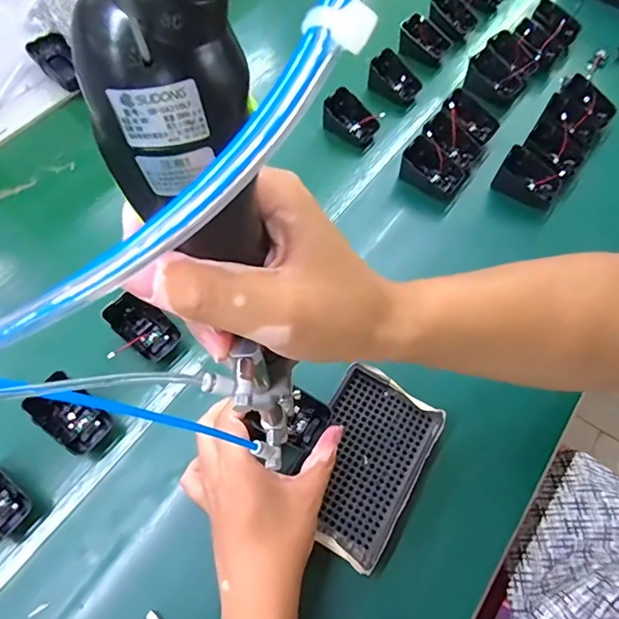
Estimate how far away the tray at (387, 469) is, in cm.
39.6
